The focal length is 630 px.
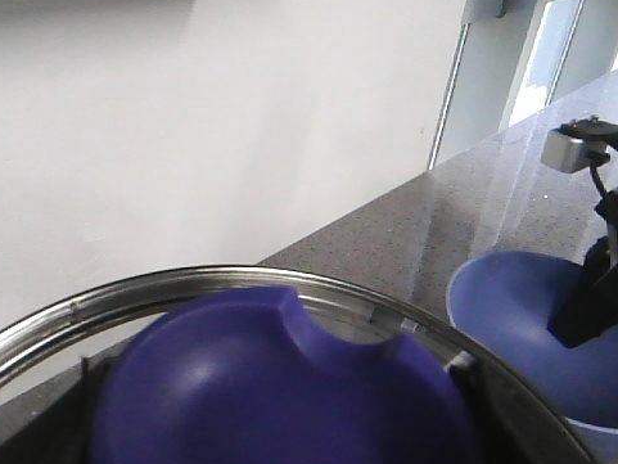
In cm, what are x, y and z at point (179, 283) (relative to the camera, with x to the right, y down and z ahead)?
(-3.9, 1.5, 18.7)

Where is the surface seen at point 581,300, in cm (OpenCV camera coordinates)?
(18.3, 4.6, 43.5)

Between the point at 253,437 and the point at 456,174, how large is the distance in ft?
2.525

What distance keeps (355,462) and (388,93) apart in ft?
1.975

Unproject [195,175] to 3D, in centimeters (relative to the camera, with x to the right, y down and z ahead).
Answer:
(-8.7, -4.4, 48.4)

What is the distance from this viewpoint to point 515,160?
0.888 metres

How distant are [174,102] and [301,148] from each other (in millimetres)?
170

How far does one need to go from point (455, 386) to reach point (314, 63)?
472 millimetres

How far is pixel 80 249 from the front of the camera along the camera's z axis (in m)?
0.426

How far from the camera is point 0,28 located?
32.3cm

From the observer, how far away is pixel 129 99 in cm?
40.5

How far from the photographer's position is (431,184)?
0.796 meters

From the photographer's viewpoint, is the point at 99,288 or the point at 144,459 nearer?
the point at 144,459

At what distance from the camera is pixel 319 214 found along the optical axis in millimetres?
662

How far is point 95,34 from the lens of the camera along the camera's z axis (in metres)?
0.367

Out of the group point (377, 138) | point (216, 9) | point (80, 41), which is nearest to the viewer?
point (80, 41)

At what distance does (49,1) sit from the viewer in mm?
338

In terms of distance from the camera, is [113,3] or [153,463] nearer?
[153,463]

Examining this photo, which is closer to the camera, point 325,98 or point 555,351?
point 555,351

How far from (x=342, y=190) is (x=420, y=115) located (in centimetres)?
14.8

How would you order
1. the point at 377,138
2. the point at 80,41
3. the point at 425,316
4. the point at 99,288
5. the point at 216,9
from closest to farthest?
1. the point at 99,288
2. the point at 425,316
3. the point at 80,41
4. the point at 216,9
5. the point at 377,138

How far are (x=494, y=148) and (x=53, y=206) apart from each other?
680mm

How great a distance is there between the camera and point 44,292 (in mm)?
418
